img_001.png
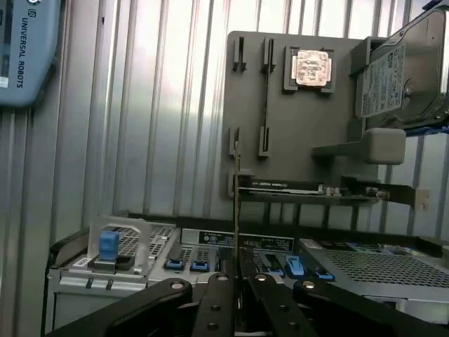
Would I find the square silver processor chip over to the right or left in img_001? right
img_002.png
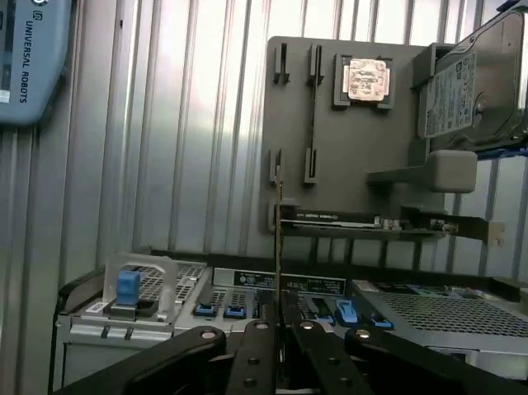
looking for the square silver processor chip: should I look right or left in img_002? right
